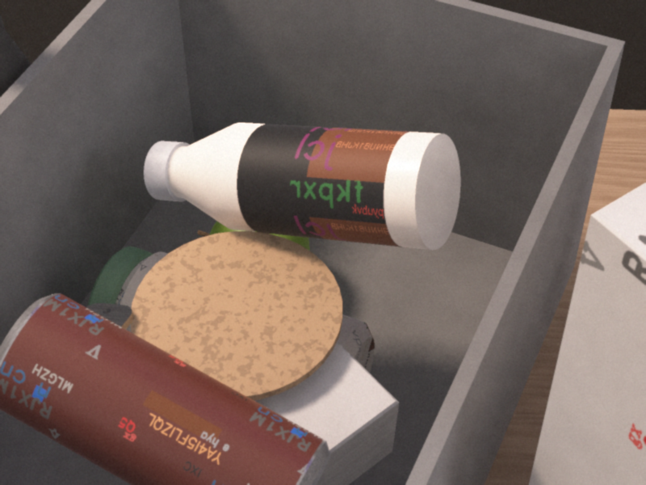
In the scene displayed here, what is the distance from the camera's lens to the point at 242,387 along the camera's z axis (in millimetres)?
537

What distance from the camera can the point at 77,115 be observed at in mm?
644

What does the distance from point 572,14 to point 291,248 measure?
0.623 meters

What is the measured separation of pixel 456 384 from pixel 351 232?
11.3cm

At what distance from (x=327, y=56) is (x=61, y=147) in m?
0.158

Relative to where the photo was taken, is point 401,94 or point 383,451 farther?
point 401,94

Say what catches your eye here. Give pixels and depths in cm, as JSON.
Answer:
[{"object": "coaster", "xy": [242, 310], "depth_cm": 56.6}]

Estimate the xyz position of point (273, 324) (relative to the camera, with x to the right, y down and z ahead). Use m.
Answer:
(-0.023, 0.037, 0.560)

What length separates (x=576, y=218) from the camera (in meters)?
0.657

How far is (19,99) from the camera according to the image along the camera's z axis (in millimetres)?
588

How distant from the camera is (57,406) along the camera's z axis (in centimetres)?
48.1

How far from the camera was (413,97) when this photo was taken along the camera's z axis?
0.688 m

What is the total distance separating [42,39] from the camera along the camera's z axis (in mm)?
1181

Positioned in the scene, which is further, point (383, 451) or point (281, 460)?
point (383, 451)

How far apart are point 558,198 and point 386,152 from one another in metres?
0.080

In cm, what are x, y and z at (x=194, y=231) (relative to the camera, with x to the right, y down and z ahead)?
(-7.9, -0.7, 75.3)

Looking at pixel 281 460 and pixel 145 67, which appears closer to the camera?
pixel 281 460

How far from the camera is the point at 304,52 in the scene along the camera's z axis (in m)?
0.699
